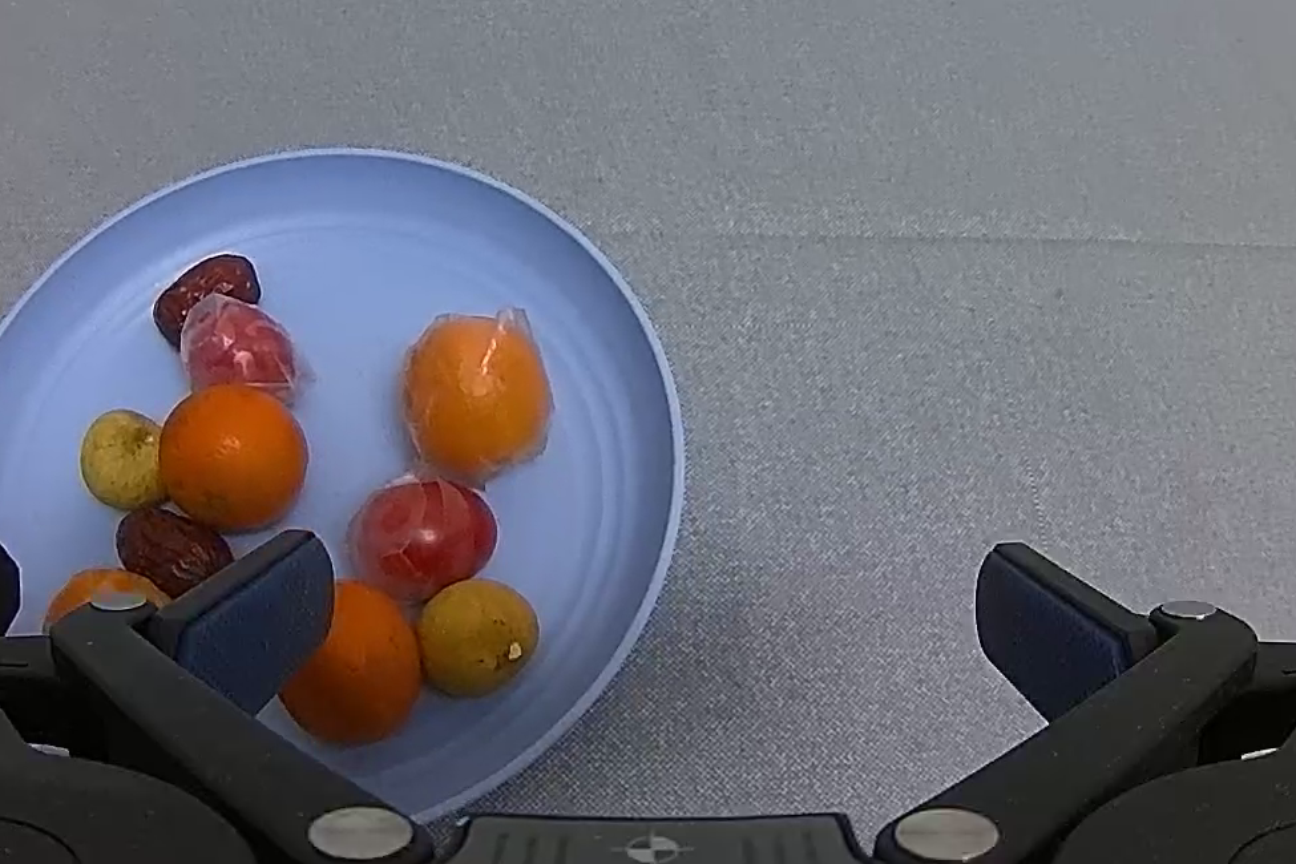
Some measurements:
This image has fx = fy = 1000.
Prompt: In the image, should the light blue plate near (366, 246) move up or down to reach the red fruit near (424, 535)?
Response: Down

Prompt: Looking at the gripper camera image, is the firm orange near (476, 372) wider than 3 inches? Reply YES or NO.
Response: NO

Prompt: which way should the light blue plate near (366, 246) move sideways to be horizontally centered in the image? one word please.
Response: Right

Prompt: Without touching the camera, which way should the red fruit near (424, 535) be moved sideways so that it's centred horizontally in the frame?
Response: Right

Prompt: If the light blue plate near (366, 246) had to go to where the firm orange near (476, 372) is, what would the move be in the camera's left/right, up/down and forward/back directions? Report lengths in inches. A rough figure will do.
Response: 2 inches right, 1 inch down and 2 inches back

